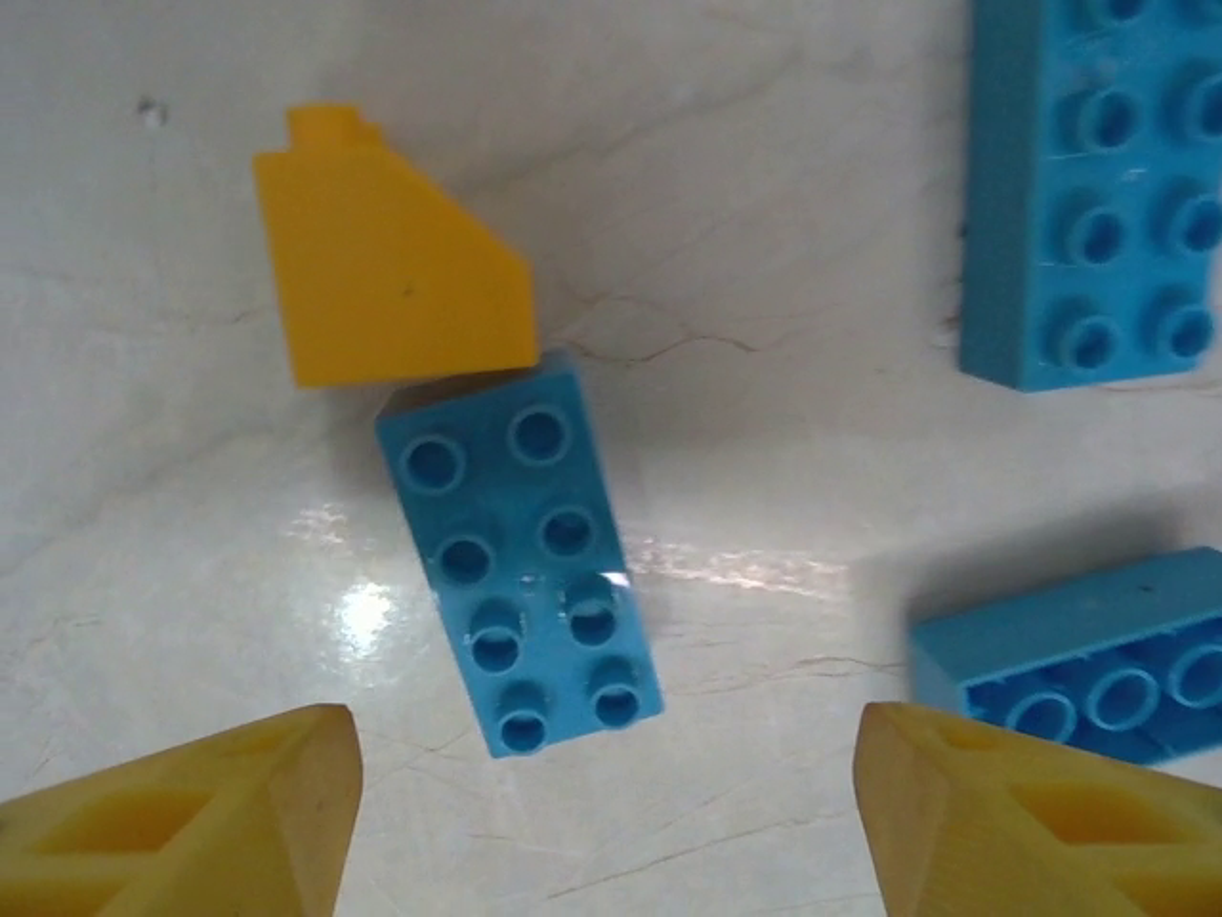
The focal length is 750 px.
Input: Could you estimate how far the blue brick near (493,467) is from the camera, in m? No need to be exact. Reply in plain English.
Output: The range from the camera to the blue brick near (493,467) is 0.11 meters.
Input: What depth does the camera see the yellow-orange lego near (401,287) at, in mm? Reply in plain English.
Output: From where the picture was taken, the yellow-orange lego near (401,287) is about 93 millimeters away.
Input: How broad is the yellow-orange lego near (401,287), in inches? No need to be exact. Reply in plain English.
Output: For the yellow-orange lego near (401,287), the width is 1 inch.
